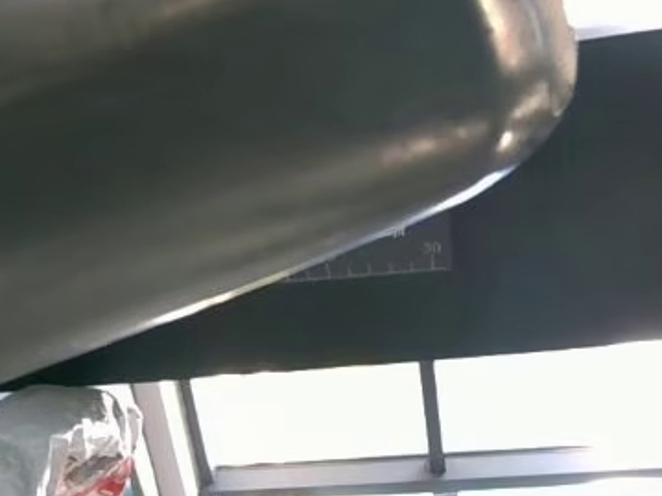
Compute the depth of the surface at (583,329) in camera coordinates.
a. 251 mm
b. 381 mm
b
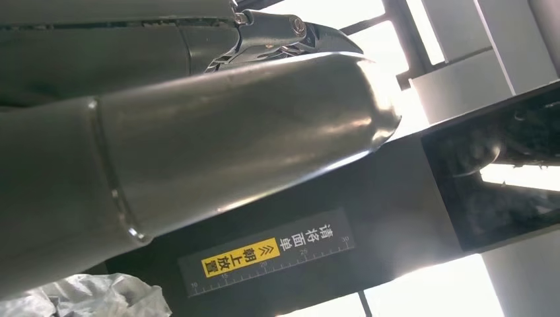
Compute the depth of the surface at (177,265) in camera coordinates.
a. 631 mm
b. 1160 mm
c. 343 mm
c
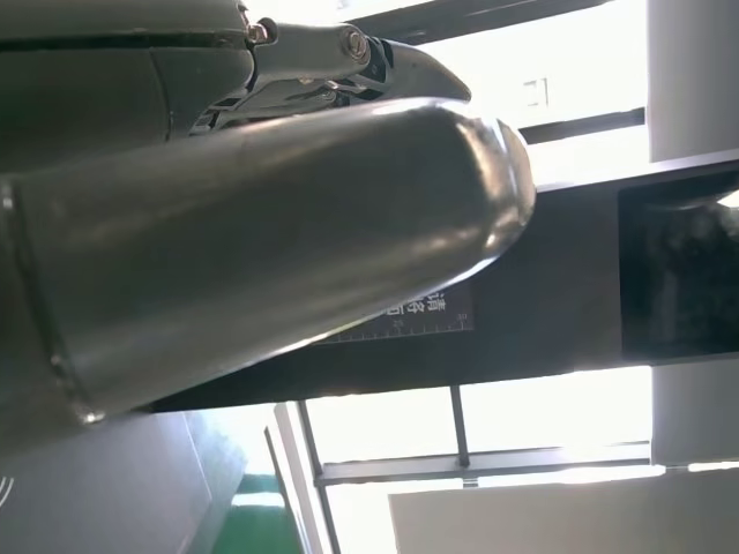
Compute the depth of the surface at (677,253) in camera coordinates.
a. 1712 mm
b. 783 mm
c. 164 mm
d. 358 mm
d
